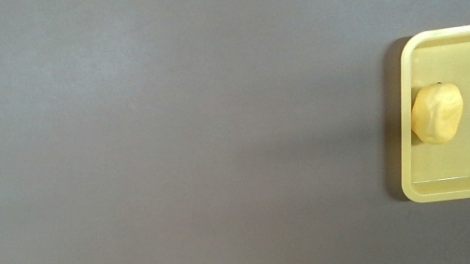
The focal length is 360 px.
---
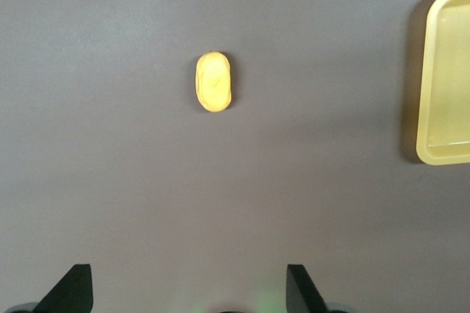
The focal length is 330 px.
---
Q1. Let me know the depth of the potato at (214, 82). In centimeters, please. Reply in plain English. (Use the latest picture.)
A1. Close to 49.8 cm.

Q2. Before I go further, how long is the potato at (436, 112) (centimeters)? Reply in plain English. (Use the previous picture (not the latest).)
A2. Probably 8.8 cm.

